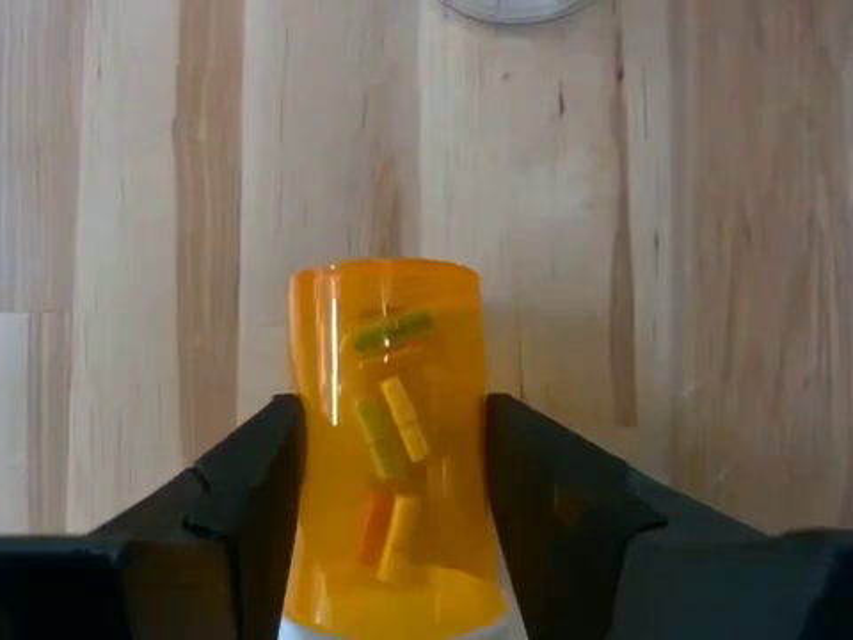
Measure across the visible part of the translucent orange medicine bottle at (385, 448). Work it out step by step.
Physical size: about 3.0 cm
Edge pixels: (306, 448), (480, 448)
Size in pixels = 480 - 306 = 174 px
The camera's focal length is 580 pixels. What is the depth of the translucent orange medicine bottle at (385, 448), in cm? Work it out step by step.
Depth = focal length * physical size / size in pixels = 580 * 3.0 / 174 = 10.0 cm
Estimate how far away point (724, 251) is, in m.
0.117
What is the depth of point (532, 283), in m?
0.122
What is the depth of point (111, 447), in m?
0.134
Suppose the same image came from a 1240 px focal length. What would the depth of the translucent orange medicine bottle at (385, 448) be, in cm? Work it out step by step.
Depth = focal length * physical size / size in pixels = 1240 * 3.0 / 174 = 21.4 cm
